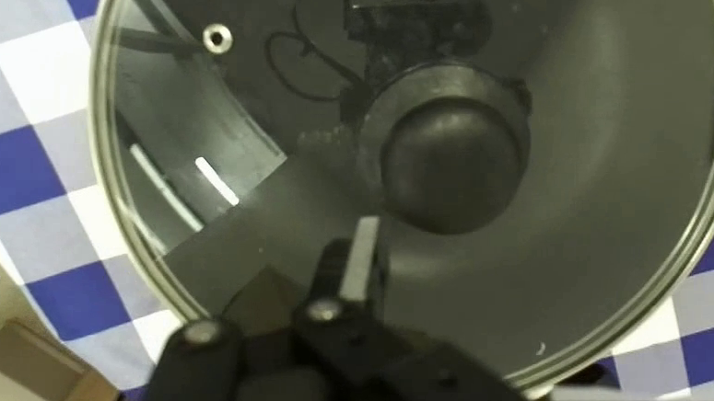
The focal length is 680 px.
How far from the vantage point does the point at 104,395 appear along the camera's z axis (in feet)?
3.56

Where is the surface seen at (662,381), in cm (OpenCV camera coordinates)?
(19.4, 11.5, 41.4)

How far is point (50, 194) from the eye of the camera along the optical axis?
37.8 centimetres

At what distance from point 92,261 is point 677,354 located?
348 mm

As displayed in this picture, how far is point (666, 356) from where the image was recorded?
407mm

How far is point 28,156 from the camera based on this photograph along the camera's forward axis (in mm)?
370

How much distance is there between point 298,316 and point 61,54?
11.21 inches

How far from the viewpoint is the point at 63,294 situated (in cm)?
39.7

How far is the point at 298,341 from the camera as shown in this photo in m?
0.12

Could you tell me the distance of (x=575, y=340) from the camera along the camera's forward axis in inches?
8.80

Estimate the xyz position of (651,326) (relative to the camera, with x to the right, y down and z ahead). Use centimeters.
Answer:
(18.0, 7.8, 39.9)

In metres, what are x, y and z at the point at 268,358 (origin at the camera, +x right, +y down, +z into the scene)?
(-0.014, 0.026, 0.115)

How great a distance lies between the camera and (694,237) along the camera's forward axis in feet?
0.70

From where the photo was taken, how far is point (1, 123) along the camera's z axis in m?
0.36
